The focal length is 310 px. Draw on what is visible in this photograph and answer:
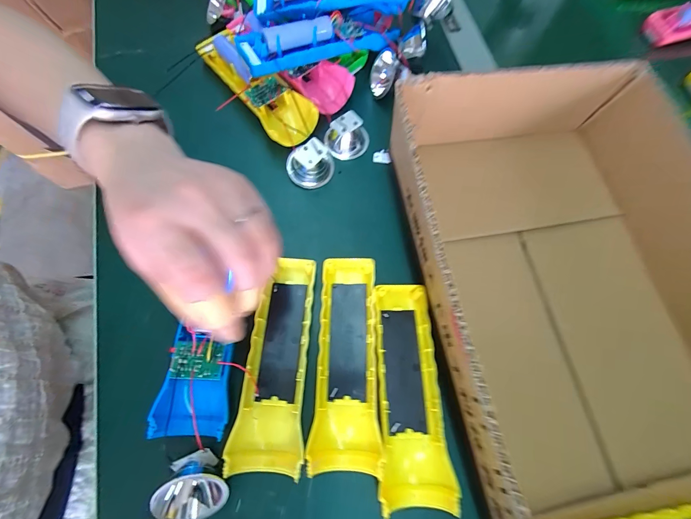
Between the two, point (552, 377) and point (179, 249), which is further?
point (552, 377)

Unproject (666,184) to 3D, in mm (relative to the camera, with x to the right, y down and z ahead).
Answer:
(269, -63, 260)

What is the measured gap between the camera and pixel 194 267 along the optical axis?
0.16 meters

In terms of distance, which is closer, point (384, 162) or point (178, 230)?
point (178, 230)

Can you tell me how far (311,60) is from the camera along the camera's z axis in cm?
28.9

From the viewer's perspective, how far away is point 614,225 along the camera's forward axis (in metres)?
0.29

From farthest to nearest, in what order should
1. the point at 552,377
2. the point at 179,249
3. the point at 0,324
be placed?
1. the point at 552,377
2. the point at 0,324
3. the point at 179,249

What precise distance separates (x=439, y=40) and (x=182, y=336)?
17.03 inches

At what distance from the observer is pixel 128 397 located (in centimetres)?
26.4

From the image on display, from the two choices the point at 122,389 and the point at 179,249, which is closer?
the point at 179,249

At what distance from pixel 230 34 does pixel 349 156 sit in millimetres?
183

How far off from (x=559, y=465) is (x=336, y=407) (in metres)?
0.17

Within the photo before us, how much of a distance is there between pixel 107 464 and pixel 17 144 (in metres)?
0.98

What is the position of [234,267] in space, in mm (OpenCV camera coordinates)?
(-59, 4, 166)

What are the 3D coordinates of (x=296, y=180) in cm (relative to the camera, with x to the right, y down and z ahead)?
(-4.7, -7.6, 29.8)

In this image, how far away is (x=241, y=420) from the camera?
0.22m

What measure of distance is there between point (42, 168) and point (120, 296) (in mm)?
1040

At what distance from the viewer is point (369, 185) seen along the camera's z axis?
1.013ft

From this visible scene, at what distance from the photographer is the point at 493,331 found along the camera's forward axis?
0.28 metres

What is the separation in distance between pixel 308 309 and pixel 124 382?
0.17 metres

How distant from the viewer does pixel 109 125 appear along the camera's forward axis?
0.20 meters

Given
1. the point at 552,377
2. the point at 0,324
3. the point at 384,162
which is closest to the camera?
the point at 0,324

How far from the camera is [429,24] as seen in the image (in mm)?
312
